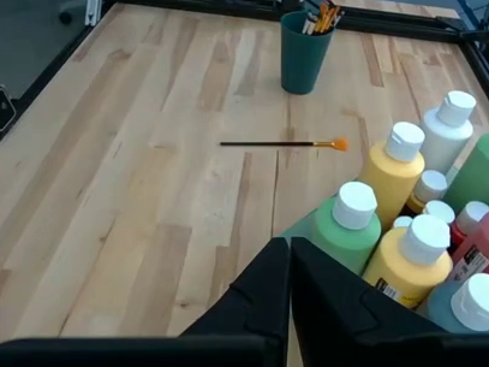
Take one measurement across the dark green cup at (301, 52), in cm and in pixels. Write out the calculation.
Physical size ≈ 6.6 cm
Edges: (281, 52), (326, 52)
Size in pixels = 326 - 281 = 45 px
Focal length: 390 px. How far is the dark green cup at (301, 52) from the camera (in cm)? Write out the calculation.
Distance = focal length · physical size / size in pixels = 390 · 6.6 / 45 = 57.2 cm
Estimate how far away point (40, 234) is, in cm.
41.4
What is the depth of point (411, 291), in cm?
26.4
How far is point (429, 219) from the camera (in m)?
0.257
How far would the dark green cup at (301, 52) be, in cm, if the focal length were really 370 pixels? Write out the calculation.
Distance = focal length · physical size / size in pixels = 370 · 6.6 / 45 = 54.3 cm
